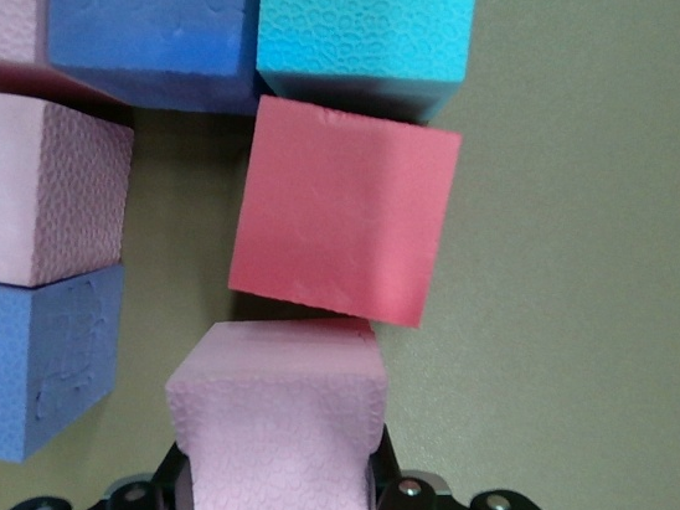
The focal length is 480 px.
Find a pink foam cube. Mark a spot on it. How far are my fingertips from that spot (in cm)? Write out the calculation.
Where the fingertips would meet: at (285, 444), depth ≈ 16.4 cm
Pink foam cube: at (22, 175), depth ≈ 14.9 cm
Ahead = object depth - fingertip depth = 14.9 - 16.4 = -1.5 cm
Right of the fingertips ≈ -8.1 cm
Down from the fingertips ≈ -8.9 cm
Distance = sqrt(ahead^2 + right^2 + down^2) = sqrt((-1.5)^2 + (-8.1)^2 + (-8.9)^2) = 12.1 cm
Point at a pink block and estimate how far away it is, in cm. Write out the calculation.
Position in the image: (277, 403)
Edges: (178, 442), (379, 442)
Apparent size = 379 - 178 = 201 px
Actual size ≈ 5.3 cm
Depth = focal length * actual size / apparent size = 480 * 5.3 / 201 = 12.7 cm
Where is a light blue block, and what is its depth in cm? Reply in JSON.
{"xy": [14, 360], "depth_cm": 15.5}
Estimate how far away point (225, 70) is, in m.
0.141
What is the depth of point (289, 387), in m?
0.121
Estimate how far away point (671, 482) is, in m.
0.209
